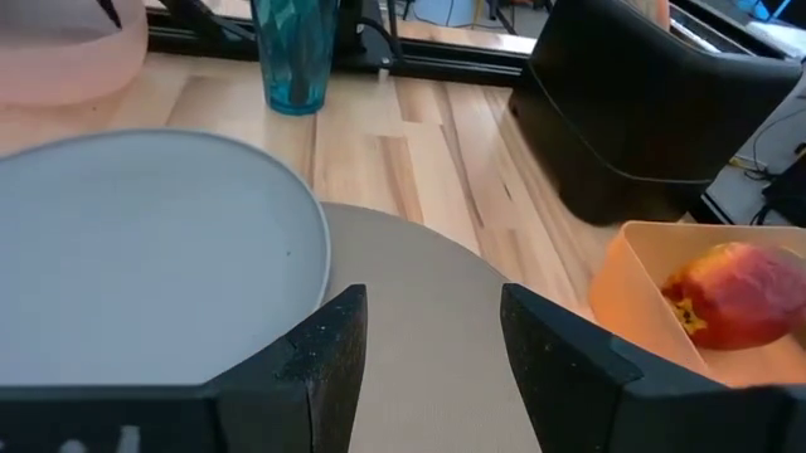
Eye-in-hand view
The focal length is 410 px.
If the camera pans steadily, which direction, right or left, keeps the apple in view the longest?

right

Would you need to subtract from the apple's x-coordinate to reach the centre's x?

yes

